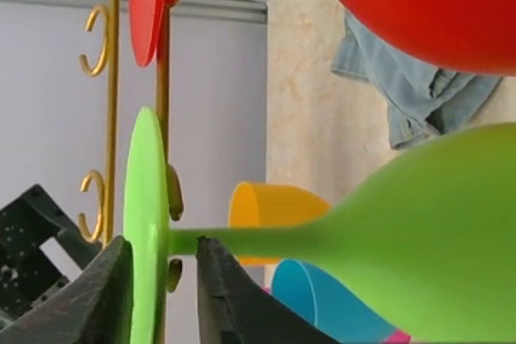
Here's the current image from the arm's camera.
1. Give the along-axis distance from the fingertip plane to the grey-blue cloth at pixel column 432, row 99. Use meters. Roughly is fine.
~0.27 meters
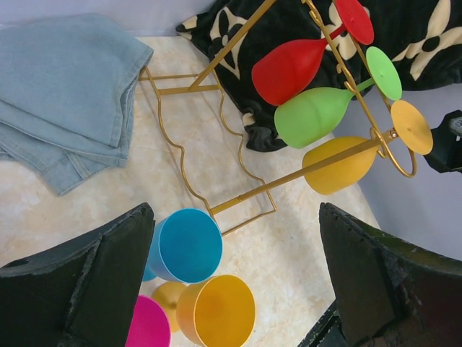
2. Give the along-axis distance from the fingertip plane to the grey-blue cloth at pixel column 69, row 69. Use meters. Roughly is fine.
~0.32 meters
